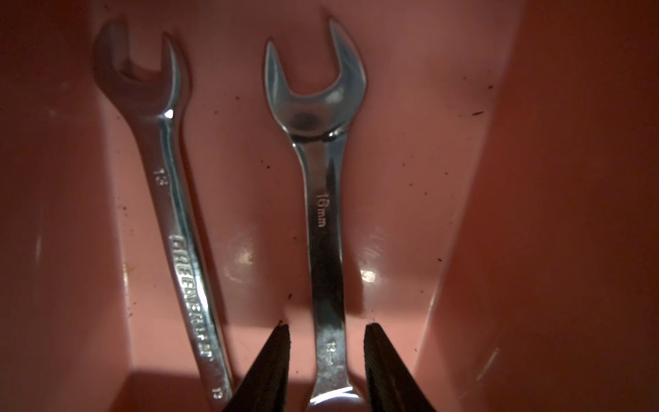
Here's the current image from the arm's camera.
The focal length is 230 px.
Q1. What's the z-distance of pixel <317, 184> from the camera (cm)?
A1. 8.5

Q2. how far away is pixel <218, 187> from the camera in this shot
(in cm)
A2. 8.6

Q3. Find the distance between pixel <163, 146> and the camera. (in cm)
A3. 7.7

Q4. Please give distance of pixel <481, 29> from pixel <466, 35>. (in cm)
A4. 0.5

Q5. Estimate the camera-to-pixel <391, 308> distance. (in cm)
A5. 10.7

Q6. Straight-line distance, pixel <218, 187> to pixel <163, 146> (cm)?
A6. 2.1

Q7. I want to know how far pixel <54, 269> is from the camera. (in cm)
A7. 6.6

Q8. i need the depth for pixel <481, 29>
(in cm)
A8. 7.9

